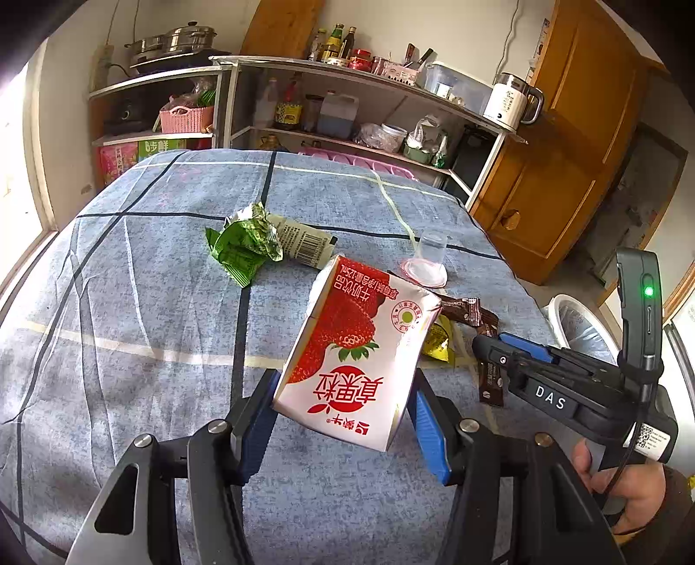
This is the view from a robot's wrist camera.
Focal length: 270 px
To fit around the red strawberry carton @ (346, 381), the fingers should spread 0.048 m.
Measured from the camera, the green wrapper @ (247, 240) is 0.196 m away.
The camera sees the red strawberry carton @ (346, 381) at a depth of 0.100 m.
